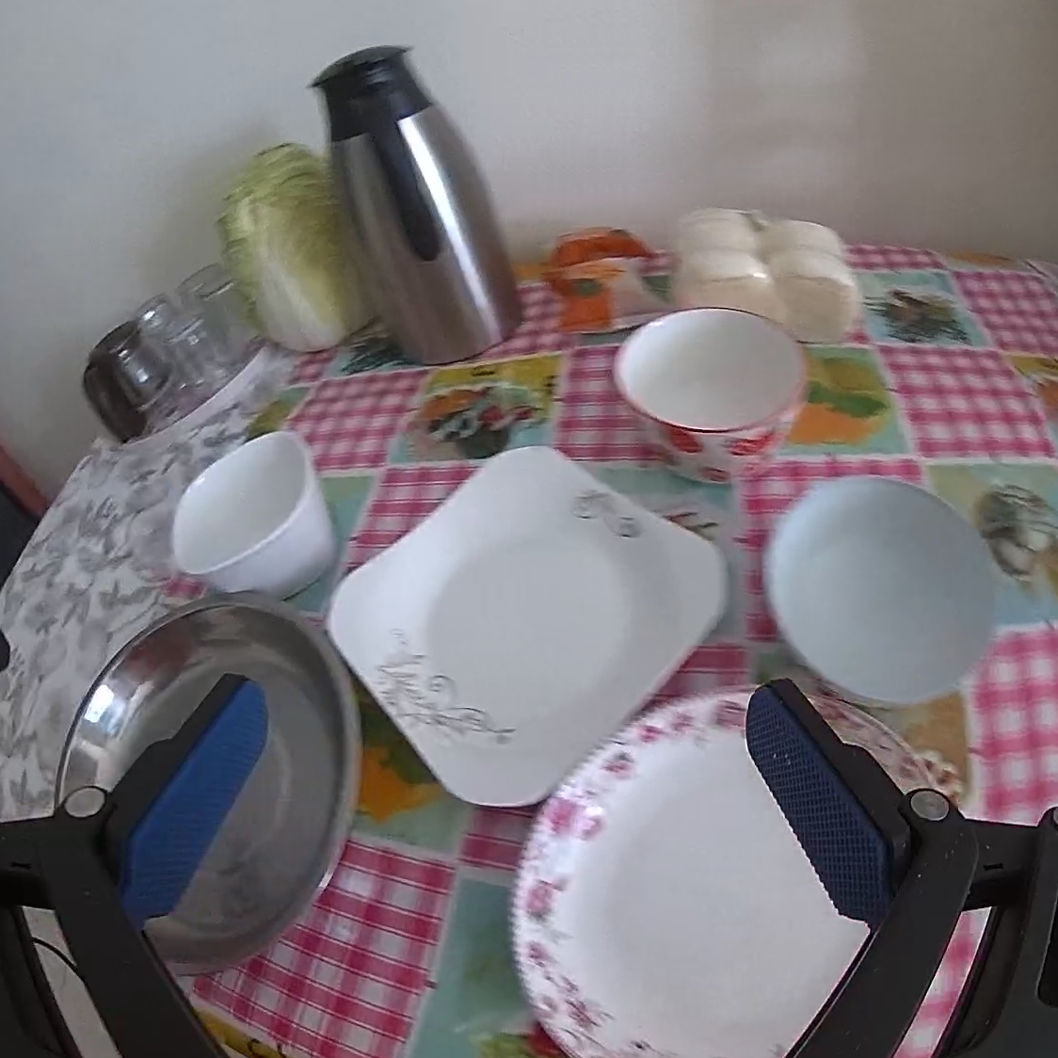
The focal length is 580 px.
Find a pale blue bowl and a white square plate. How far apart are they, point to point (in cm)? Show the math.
Pale blue bowl: at (878, 586), depth: about 23.5 cm
White square plate: at (529, 610), depth: about 30.5 cm
Offset in the image plane: about 16.8 cm
Depth offset = 30.5 - 23.5 = 7.0 cm
Straight-line distance = sqrt(offset in the image plane^2 + depth offset^2) = sqrt(16.8^2 + 7.0^2) = 18.2 cm
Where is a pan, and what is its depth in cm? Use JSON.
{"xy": [289, 788], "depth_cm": 27.4}
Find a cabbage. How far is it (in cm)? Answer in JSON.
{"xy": [295, 248], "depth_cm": 45.5}
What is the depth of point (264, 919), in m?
0.22
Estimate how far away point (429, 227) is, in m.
0.36
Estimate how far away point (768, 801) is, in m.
0.21
